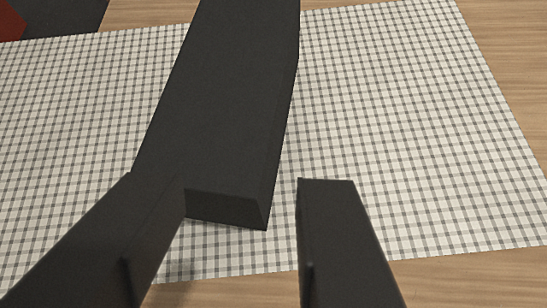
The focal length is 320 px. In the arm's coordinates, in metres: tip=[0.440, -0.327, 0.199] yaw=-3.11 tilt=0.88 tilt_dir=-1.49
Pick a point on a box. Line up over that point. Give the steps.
Box: at (227, 109)
Where the gripper would land, going straight down: (273, 269)
Gap right in the picture ≈ -0.029 m
Gap up in the picture ≈ 0.089 m
Picture right, in the arm's axes = (cos(yaw), sin(yaw)) = (cos(-3.11), sin(-3.11)) = (-1.000, -0.032)
Picture up, in the arm's axes = (-sin(yaw), cos(yaw)) = (0.032, -1.000)
Move = gap right × picture right + gap up × picture up = -0.029 × (-1.000, -0.032) + 0.089 × (0.032, -1.000) = (0.032, -0.088) m
Target = tip + move = (0.440, -0.327) + (0.032, -0.088) = (0.472, -0.415) m
Length of the move = √(0.032² + (-0.088)²) = 0.094 m
Already lined up (within 0.02 m)? 0.094 ≥ 0.02, so no
